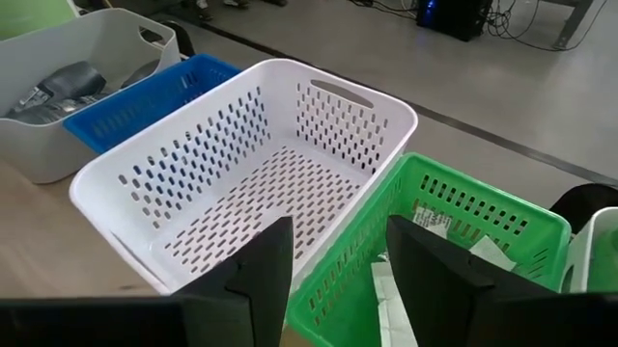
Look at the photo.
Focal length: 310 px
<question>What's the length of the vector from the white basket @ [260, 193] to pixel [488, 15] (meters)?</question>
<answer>Approx. 2.865 meters</answer>
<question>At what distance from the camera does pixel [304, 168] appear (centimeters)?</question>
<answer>Approx. 30.2 centimeters</answer>
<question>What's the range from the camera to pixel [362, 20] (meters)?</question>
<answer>Approx. 2.680 meters</answer>
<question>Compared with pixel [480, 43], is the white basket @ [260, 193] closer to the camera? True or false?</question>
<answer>True</answer>
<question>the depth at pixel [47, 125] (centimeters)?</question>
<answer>Approx. 26.1 centimeters</answer>
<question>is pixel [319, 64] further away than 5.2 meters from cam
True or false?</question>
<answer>False</answer>
